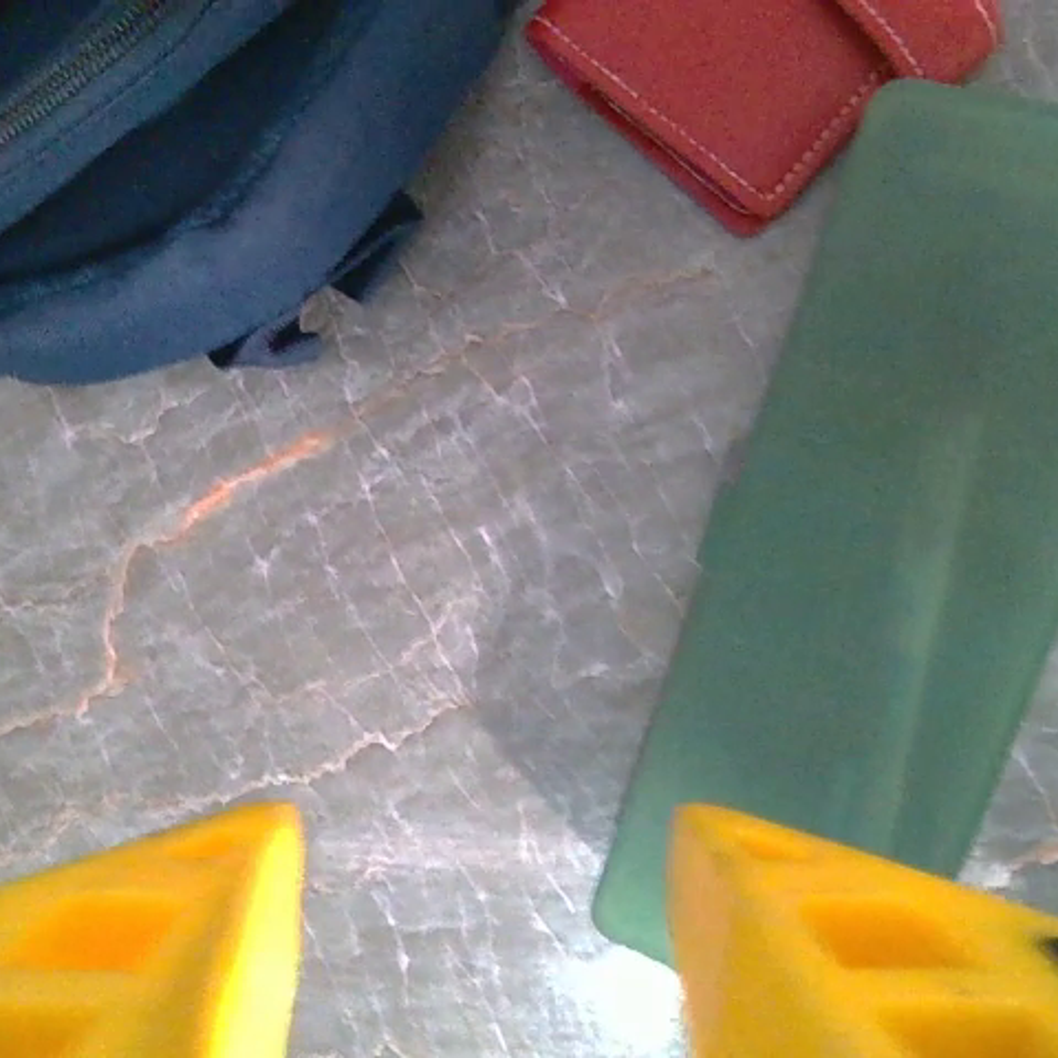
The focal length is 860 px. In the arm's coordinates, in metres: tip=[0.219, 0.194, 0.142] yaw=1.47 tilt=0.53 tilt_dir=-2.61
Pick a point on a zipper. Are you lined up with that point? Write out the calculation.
Zipper: at (115, 38)
Going straight down, the gripper lands at: (656, 644)
Error right in the image ≈ -0.098 m
Error up in the image ≈ 0.130 m
Image right, in the arm's axes = (cos(yaw), sin(yaw)) = (cos(1.47), sin(1.47)) = (0.101, 0.995)
Image up, in the arm's axes = (-sin(yaw), cos(yaw)) = (-0.995, 0.101)
Move = error right * image right + error up * image up = -0.098 * (0.101, 0.995) + 0.130 * (-0.995, 0.101) = (-0.139, -0.084) m
New position = tip + move = (0.219, 0.194) + (-0.139, -0.084) = (0.080, 0.110) m
Length of the move = sqrt((-0.139)^2 + (-0.084)^2) = 0.162 m
Lined up (within 0.02 m)? 0.162 >= 0.02, so no
